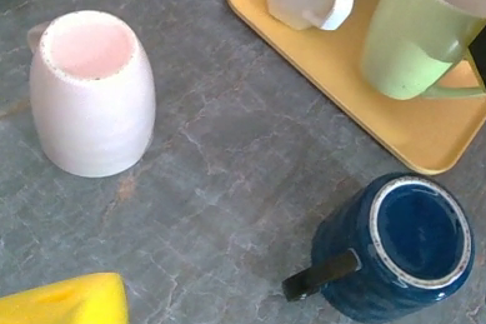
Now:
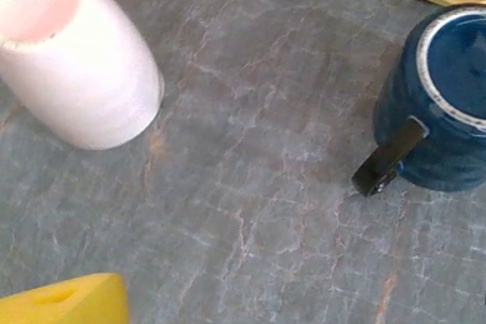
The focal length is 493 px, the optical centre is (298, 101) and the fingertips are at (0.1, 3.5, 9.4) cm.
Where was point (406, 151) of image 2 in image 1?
[337, 276]
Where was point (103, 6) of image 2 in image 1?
[143, 68]
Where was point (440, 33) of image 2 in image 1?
[396, 191]
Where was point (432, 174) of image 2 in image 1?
[348, 301]
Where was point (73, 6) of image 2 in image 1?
[122, 61]
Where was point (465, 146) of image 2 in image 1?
[384, 289]
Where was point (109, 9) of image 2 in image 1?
[146, 71]
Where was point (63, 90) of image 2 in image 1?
[77, 120]
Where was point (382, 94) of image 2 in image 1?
[331, 217]
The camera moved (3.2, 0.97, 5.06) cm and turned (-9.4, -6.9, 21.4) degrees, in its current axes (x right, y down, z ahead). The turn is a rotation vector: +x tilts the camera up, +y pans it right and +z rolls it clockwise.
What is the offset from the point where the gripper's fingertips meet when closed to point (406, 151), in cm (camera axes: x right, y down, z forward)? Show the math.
Match in image 1: (337, 276)
Lens distortion: small
Without the rotation = (337, 276) rotated by (9.4, 6.9, -21.4) degrees = (440, 158)
Disparity in x = 440 − 406 = 34 px
Pixels from centre = 440 − 298 = 142 px
Depth = (focal length × move right − pixels from centre × move ahead) / disparity = (493 × 3.2 − 142 × 5.06) / 34 = (1577.6 − 718.52) / 34 = 859.08 / 34 = 25.3 cm
Right of the camera = (x − centre x) × depth / focal length = (406 − 298) × 25.3 / 493 = 5.5 cm
Down from the camera = (y − centre y) × depth / focal length = (151 − 101) × 25.3 / 493 = 2.6 cm
From the fingertips = (right, down, depth) − fingertips = (5.5, 2.6, 25.3) − (0.1, 3.5, 9.4) = (5.4, -0.9, 15.9) cm
Between the fingers? no
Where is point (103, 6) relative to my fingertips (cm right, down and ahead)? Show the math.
Match in image 1: (143, 68)
Lens distortion: small
Without the rotation = (143, 68) rotated by (9.4, 6.9, -21.4) degrees = (187, 37)
Disparity in x = 187 − 103 = 84 px
Pixels from centre = 187 − 298 = -111 px
Depth = (focal length × move right − pixels from centre × move ahead) / disparity = (493 × 3.2 − (-111) × 5.06) / 84 = (1577.6 − (-561.66)) / 84 = 2139.26 / 84 = 25.5 cm
Right of the camera = (x − centre x) × depth / focal length = (103 − 298) × 25.5 / 493 = -10.1 cm
Down from the camera = (y − centre y) × depth / focal length = (6 − 101) × 25.5 / 493 = -4.9 cm
From the fingertips = (right, down, depth) − fingertips = (-10.1, -4.9, 25.5) − (0.1, 3.5, 9.4) = (-10.2, -8.4, 16.1) cm
Between the fingers? no
